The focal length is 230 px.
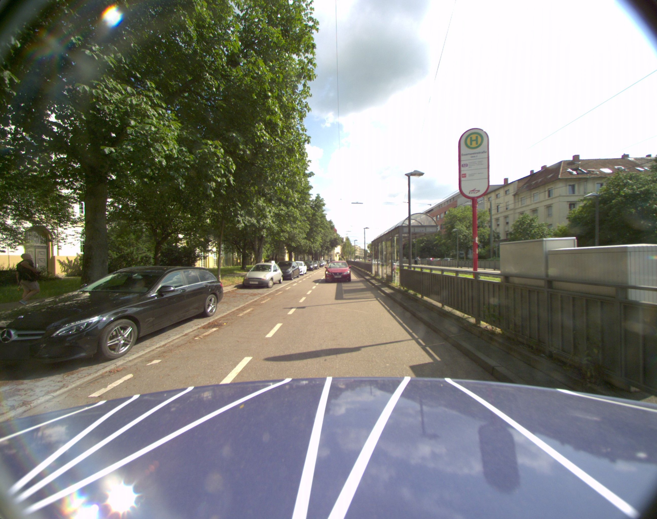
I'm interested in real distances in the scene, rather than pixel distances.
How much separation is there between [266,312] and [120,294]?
12.3 feet

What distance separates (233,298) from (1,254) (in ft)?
74.6

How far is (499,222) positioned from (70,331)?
71.4 metres

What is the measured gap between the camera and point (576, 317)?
2388mm

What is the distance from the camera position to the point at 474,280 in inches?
176

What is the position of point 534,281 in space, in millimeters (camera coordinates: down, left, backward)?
(244, -2611, -2939)

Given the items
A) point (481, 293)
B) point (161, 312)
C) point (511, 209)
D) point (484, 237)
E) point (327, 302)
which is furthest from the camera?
point (511, 209)

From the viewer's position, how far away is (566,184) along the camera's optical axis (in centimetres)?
4144

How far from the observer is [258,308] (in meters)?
8.44

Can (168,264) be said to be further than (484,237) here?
No

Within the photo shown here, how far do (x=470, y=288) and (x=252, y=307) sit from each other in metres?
7.25

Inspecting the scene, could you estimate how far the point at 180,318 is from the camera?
210 inches

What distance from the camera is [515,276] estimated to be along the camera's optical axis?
10.8 feet

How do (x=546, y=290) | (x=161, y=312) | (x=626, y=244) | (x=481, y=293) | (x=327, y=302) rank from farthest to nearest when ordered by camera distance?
1. (x=626, y=244)
2. (x=327, y=302)
3. (x=161, y=312)
4. (x=481, y=293)
5. (x=546, y=290)

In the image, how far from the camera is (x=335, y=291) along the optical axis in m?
12.2

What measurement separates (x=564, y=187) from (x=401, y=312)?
54.6 meters

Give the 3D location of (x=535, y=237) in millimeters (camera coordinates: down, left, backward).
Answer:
(-2807, -23480, -26320)

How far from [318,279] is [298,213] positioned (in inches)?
277

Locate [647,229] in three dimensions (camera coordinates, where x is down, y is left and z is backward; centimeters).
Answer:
(-270, -2649, -1922)

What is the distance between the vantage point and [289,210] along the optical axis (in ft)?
65.3

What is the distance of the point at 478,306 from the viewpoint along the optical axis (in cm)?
408

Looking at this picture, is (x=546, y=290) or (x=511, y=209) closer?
(x=546, y=290)
